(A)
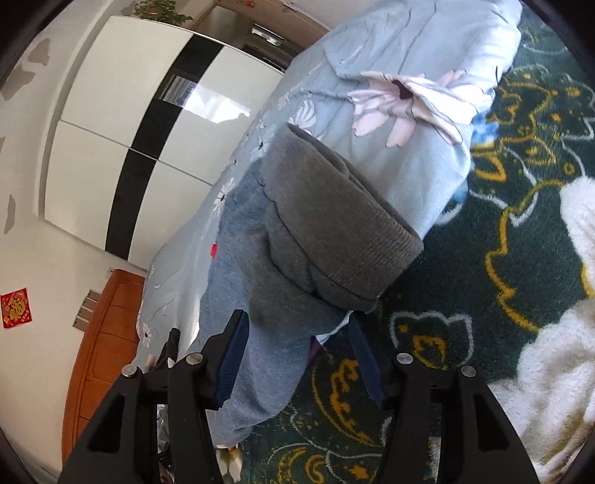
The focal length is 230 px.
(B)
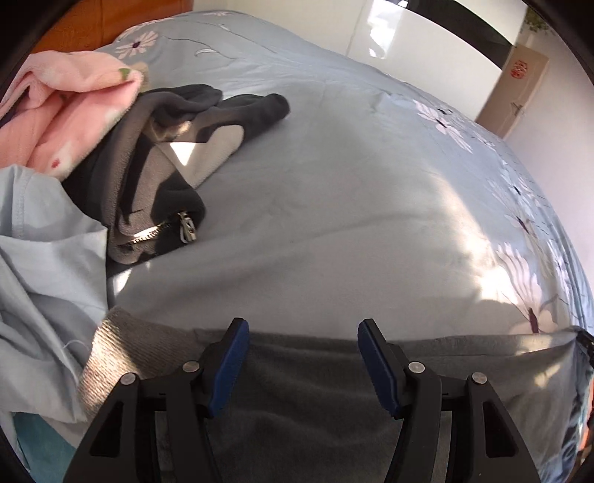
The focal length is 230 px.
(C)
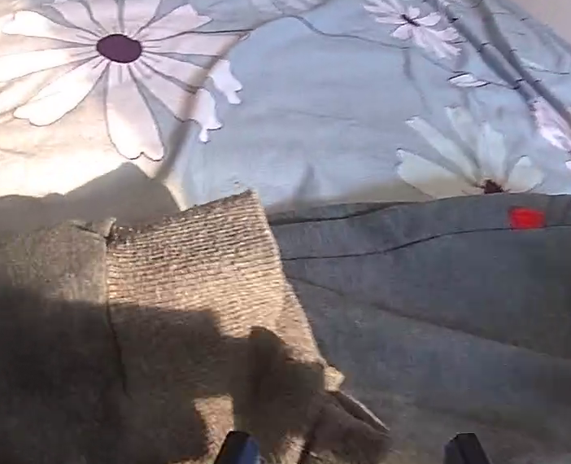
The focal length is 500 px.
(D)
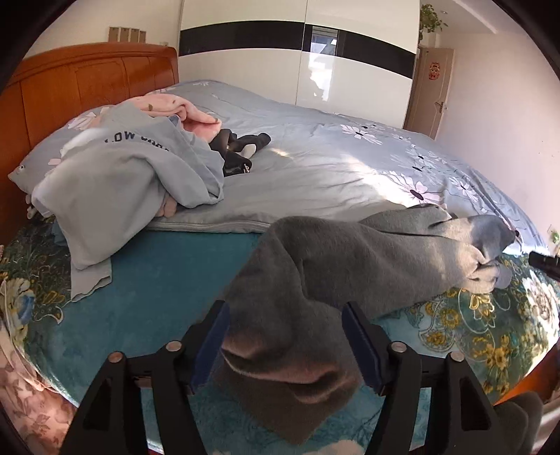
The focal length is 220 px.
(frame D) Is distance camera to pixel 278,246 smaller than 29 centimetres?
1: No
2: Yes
2

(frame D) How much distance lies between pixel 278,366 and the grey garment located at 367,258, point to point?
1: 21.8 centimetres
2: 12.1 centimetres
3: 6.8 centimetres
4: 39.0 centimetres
2

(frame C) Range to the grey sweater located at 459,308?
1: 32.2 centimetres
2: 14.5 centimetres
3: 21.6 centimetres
3

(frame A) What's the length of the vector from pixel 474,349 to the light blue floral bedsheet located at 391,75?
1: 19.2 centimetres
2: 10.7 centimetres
1

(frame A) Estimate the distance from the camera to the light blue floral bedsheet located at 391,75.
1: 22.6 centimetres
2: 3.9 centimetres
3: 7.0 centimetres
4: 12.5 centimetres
4

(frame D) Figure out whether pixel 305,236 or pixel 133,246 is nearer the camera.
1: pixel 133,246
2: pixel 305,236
2

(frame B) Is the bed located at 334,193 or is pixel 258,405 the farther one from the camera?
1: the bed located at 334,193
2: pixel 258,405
1

